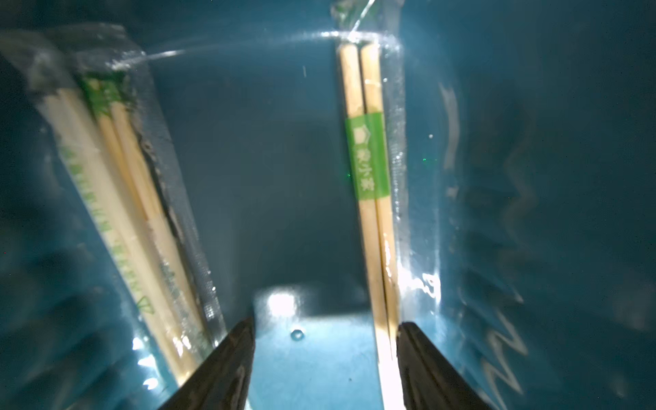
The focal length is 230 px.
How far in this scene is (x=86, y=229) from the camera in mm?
78

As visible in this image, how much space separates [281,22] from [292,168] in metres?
0.041

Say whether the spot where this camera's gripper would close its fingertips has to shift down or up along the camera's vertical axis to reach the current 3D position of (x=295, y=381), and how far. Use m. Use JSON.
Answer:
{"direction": "down", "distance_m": 0.028}

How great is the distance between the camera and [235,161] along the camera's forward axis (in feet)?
0.263

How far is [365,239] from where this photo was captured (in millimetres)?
88

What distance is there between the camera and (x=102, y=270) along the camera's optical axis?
85 millimetres

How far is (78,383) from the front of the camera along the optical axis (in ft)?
0.254

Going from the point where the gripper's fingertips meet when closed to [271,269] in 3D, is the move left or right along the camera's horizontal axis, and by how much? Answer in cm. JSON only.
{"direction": "left", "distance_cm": 2.3}

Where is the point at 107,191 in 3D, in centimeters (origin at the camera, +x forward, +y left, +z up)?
(7.2, 7.0, 0.3)

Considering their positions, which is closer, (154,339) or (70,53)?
(70,53)

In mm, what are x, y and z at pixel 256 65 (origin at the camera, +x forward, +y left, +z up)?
(72, 22, 41)

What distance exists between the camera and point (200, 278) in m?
0.091

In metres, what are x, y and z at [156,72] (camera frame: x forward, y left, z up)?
(0.071, 0.053, 0.038)

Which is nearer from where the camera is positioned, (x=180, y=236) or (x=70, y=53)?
(x=70, y=53)

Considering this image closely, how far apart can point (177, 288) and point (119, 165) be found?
0.147 ft

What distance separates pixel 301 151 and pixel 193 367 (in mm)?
93

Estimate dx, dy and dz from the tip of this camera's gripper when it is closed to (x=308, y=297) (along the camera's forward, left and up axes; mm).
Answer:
(1, 8, 14)

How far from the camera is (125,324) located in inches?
3.65

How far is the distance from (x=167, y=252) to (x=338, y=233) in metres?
0.063

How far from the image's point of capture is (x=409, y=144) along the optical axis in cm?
8.1

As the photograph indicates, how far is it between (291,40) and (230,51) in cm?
1.9

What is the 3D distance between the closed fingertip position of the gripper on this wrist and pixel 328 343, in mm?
11

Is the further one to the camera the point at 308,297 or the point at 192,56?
the point at 308,297

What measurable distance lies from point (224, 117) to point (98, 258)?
67 millimetres

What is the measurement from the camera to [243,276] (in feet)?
0.302
